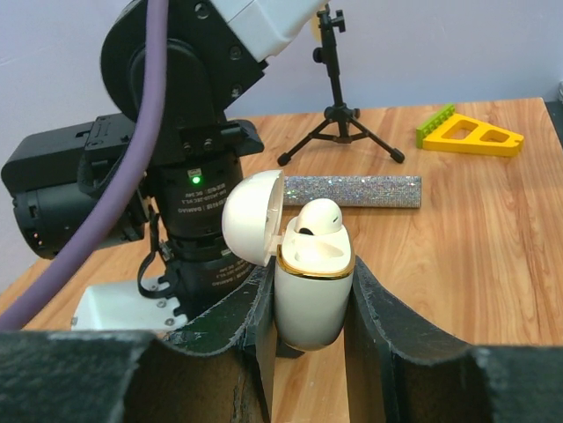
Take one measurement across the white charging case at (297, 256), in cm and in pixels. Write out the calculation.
Physical size: about 5.1 cm
Opposite edges: (251, 176), (340, 330)
Size in the image = sqrt((340 - 251)^2 + (330 - 176)^2) = 178 px
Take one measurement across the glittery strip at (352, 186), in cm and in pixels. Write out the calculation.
Physical size: about 3.8 cm
Opposite edges: (352, 176), (352, 206)
Size in the image = 206 - 176 = 30 px
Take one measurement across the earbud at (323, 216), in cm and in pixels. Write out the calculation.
Physical size: about 1.5 cm
Opposite edges: (297, 216), (341, 216)
Size in the image = 341 - 297 = 44 px
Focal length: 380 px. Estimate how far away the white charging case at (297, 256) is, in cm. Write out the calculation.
Distance from the camera = focal length * physical size / size in the image = 380 * 5.1 / 178 = 10.9 cm
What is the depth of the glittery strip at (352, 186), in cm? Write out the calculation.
Distance from the camera = focal length * physical size / size in the image = 380 * 3.8 / 30 = 48.1 cm
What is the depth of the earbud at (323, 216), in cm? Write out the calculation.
Distance from the camera = focal length * physical size / size in the image = 380 * 1.5 / 44 = 13.0 cm
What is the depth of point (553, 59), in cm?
64.9
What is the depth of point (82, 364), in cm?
3.3
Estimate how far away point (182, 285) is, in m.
0.258
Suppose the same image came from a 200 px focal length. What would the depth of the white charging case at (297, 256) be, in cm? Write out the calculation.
Distance from the camera = focal length * physical size / size in the image = 200 * 5.1 / 178 = 5.7 cm
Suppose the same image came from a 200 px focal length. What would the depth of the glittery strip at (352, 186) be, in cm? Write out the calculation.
Distance from the camera = focal length * physical size / size in the image = 200 * 3.8 / 30 = 25.3 cm
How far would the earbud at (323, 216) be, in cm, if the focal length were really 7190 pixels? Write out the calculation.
Distance from the camera = focal length * physical size / size in the image = 7190 * 1.5 / 44 = 245.1 cm
